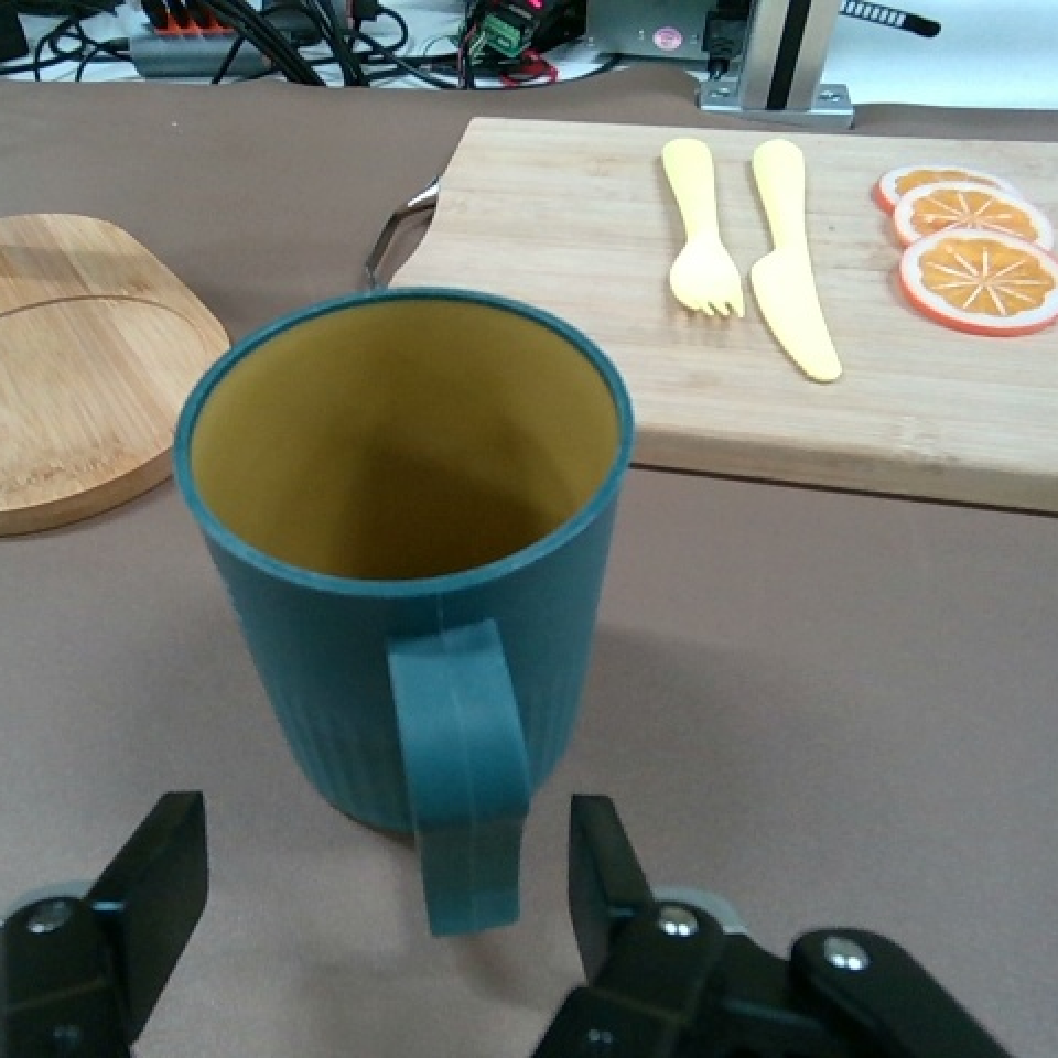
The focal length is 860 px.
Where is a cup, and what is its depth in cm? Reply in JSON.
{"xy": [400, 461], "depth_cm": 20.5}
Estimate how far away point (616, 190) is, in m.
0.38
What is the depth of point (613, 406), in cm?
15.4
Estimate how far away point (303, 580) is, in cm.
12.8
